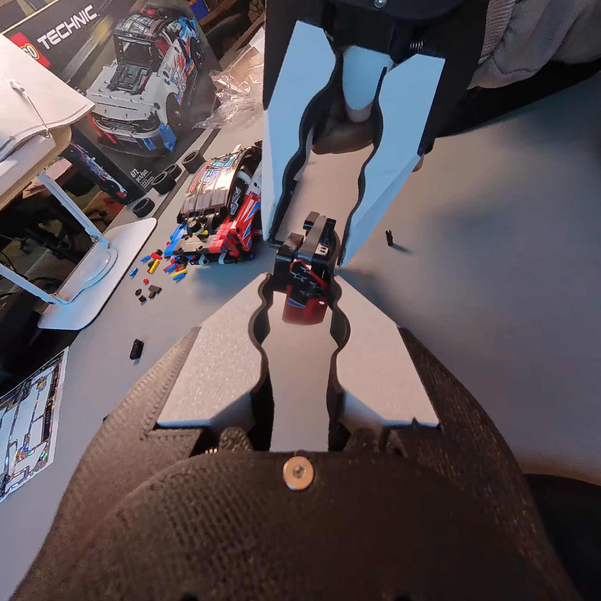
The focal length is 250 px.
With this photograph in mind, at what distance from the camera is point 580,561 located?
95 millimetres

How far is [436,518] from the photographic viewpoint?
4.4 centimetres

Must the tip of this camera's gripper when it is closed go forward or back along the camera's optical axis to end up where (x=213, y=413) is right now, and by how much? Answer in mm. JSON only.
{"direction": "back", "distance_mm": 88}

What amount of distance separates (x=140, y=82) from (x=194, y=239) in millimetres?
480

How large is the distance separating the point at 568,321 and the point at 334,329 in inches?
5.93

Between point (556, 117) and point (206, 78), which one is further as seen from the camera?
point (206, 78)

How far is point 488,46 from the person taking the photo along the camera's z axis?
0.592 feet

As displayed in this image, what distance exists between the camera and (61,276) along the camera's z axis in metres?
2.32

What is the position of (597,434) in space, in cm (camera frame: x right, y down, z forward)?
(14.4, 6.5, 12.3)

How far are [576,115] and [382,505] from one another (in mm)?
353

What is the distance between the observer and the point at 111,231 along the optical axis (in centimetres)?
51.1

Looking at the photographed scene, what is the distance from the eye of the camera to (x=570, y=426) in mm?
127

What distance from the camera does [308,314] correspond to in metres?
0.14

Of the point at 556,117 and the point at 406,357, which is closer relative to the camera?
the point at 406,357

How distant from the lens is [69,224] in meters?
1.74

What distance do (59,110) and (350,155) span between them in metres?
0.45

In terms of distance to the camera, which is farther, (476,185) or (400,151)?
(476,185)

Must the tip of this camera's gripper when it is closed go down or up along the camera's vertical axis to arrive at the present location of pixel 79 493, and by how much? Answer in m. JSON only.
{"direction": "down", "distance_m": 0.053}

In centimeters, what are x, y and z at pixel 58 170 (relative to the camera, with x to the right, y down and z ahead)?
(-129.9, -69.9, 135.4)

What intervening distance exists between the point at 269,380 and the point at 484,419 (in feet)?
0.52

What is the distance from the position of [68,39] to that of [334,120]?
0.57m

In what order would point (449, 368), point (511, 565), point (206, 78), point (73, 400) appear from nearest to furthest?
point (511, 565) < point (449, 368) < point (73, 400) < point (206, 78)

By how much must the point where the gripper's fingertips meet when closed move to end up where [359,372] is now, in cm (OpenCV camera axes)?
(1.8, 3.6, -7.6)

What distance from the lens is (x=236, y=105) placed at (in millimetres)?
536

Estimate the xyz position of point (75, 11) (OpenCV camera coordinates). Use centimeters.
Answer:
(-37.1, -47.7, 41.6)

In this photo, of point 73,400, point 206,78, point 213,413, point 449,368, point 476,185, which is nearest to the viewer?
point 213,413

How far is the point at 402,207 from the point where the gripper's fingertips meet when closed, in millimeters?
159
